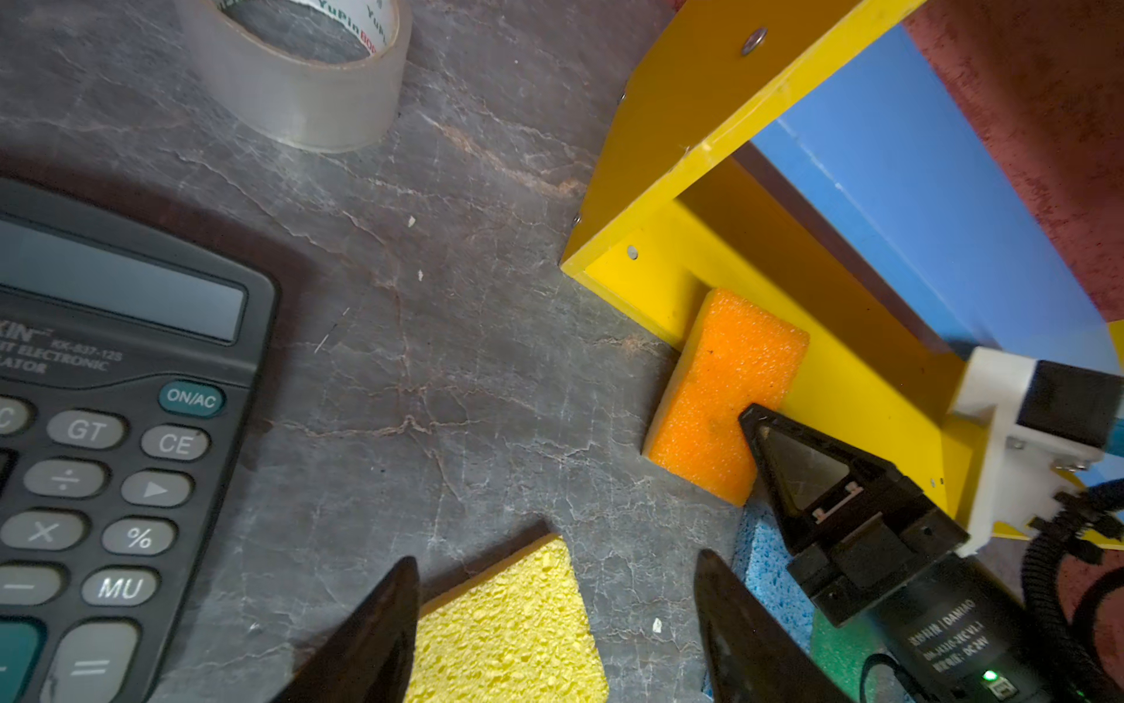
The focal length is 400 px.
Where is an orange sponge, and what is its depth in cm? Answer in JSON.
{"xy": [743, 355], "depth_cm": 25.6}
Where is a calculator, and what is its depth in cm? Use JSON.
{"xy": [138, 320], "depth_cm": 13.1}
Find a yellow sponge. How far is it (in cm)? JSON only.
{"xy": [505, 640], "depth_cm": 17.8}
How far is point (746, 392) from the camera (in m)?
0.255
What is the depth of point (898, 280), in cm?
19.9
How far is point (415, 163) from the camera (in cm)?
22.6
